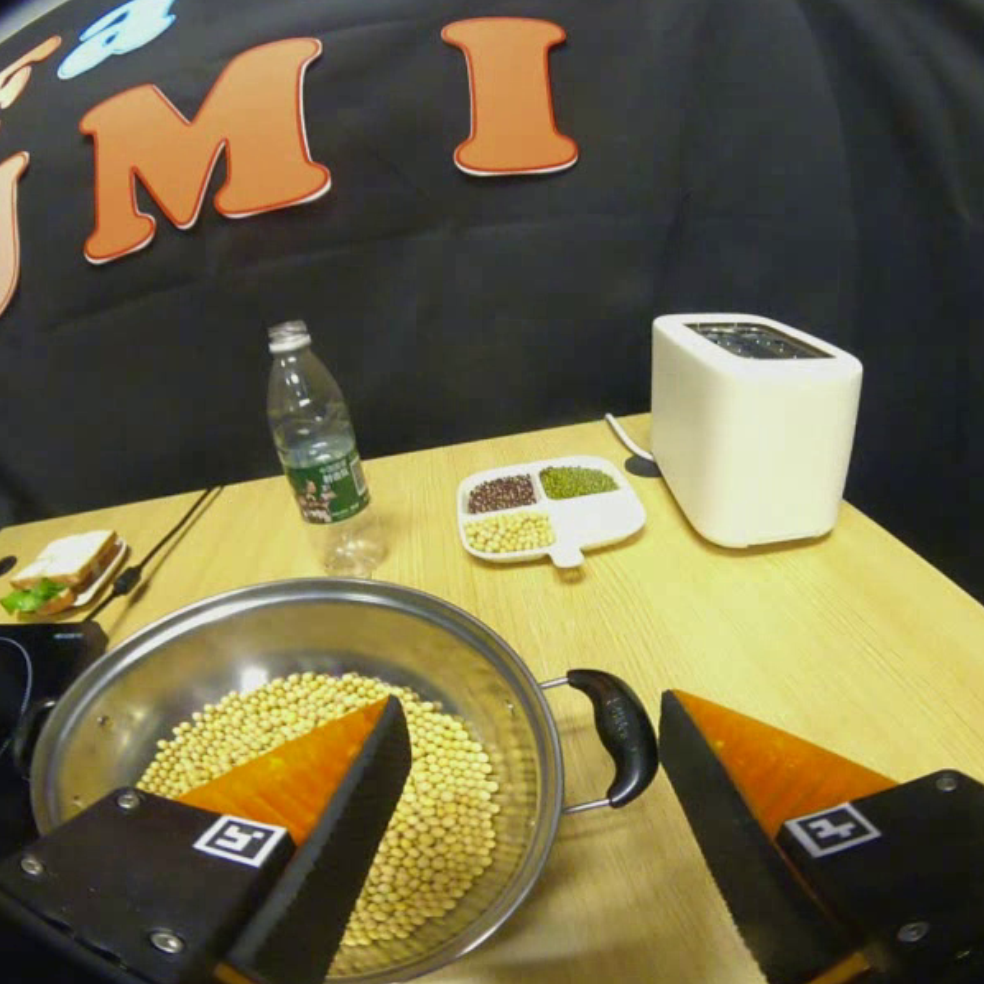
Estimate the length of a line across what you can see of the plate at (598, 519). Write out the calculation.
Actual span: about 15.1 cm
Edges: (458, 525), (640, 503)
Apparent span = sqrt((640 - 458)^2 + (525 - 503)^2) = 183 px
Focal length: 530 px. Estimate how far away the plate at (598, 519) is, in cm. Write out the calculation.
Depth = focal length * actual span / apparent span = 530 * 15.1 / 183 = 43.7 cm
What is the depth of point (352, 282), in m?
0.59
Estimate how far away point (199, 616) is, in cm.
25.9
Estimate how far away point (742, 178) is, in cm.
59.0
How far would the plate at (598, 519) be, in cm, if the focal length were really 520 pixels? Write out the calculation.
Depth = focal length * actual span / apparent span = 520 * 15.1 / 183 = 42.9 cm
